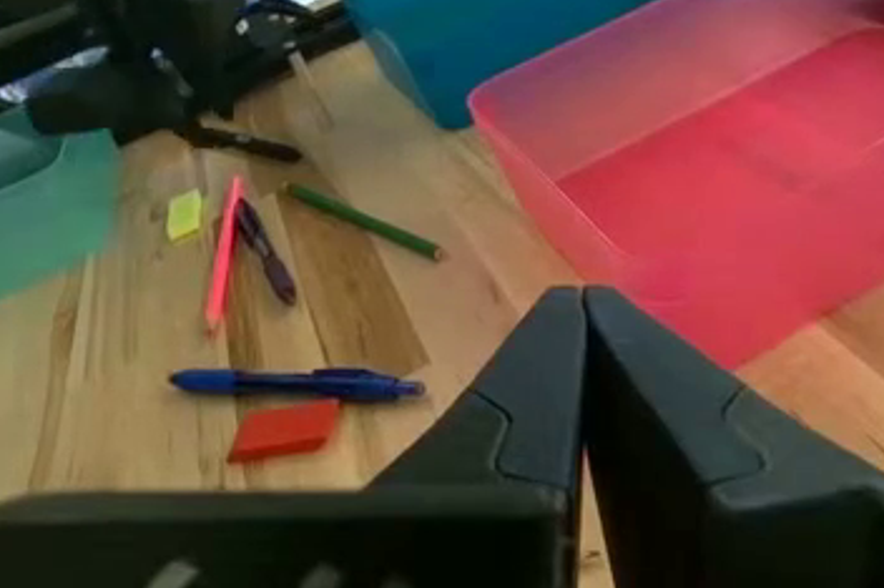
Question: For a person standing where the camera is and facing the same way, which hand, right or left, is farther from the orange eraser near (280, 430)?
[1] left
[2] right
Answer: [2] right

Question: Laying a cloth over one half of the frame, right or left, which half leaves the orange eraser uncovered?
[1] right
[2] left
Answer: [1] right

